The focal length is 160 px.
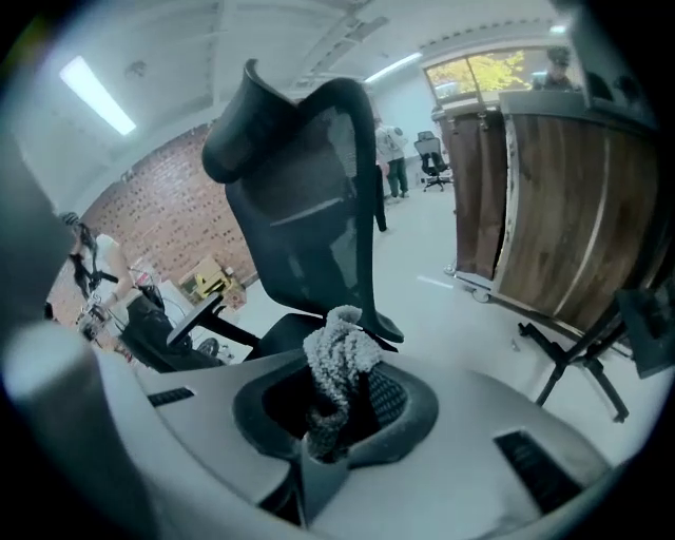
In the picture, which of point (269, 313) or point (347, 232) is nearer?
point (347, 232)

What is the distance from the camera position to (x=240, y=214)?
0.451 metres

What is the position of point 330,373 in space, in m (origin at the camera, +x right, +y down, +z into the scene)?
(-0.004, 0.057, 0.077)

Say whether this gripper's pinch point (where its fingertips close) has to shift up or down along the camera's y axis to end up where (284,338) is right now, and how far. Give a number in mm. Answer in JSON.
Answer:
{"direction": "down", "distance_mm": 209}

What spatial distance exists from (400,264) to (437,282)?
0.400 meters

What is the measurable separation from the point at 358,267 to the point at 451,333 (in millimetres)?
893

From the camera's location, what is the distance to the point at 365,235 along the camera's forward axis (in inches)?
10.75

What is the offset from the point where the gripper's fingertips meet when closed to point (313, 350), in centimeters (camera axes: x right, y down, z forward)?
(-0.7, -0.6, -2.1)

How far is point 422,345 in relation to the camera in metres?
0.815

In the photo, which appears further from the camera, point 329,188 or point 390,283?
point 390,283

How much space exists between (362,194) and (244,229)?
42.6cm

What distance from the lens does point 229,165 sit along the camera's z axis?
31.5 centimetres

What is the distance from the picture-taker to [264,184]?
13.00 inches

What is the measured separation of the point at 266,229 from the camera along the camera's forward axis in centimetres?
40.5

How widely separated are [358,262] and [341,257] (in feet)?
0.120

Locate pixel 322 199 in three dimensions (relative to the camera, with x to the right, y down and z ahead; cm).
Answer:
(-2.9, -12.6, 27.5)

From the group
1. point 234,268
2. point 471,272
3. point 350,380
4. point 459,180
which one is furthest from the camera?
point 234,268

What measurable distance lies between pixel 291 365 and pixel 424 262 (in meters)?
1.517

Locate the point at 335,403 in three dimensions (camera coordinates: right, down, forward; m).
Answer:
(-0.001, 0.076, 0.073)

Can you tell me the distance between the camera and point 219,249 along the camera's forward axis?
1.966m

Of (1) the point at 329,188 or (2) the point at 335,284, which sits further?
(2) the point at 335,284

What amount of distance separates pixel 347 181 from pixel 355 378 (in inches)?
10.06

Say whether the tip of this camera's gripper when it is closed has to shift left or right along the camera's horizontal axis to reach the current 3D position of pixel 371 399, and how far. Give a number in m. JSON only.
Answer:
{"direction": "right", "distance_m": 0.027}

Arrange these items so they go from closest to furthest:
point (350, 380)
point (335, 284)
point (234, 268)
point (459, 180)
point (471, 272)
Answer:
point (350, 380)
point (335, 284)
point (459, 180)
point (471, 272)
point (234, 268)

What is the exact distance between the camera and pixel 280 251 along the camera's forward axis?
1.358ft

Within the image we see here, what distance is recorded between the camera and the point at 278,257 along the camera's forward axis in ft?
1.415

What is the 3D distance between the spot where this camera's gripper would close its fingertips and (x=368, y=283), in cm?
21.7
